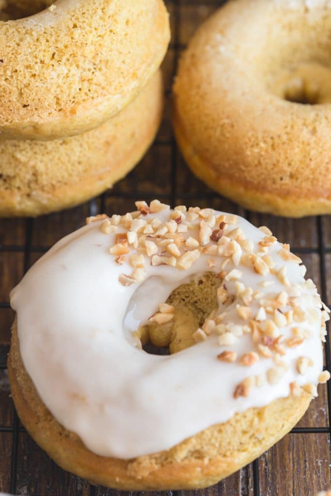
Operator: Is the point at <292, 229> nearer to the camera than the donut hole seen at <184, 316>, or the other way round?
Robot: the donut hole seen at <184, 316>
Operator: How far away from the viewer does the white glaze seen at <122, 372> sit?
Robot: approximately 248 millimetres
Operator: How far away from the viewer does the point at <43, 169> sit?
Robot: approximately 296 millimetres
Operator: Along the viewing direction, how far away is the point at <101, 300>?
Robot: approximately 258 millimetres
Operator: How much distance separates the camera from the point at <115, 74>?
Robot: approximately 276 millimetres
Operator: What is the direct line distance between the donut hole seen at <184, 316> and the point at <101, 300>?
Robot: approximately 25 millimetres
